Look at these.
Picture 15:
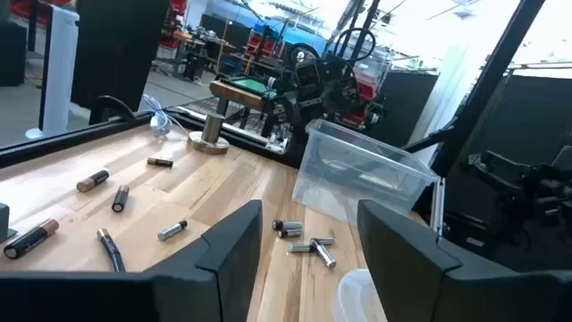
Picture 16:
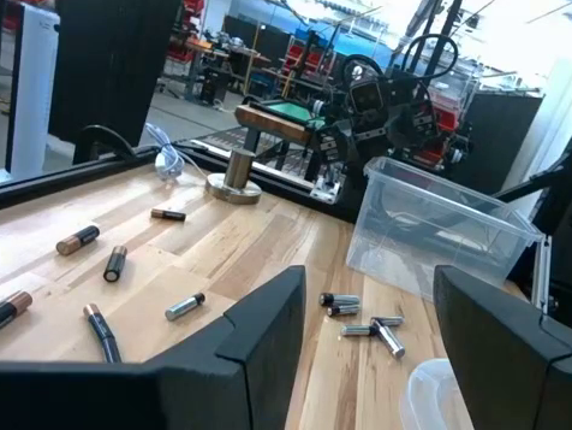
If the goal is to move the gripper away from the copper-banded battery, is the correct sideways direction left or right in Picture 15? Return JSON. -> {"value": "right"}
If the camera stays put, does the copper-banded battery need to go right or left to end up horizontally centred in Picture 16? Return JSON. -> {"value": "right"}
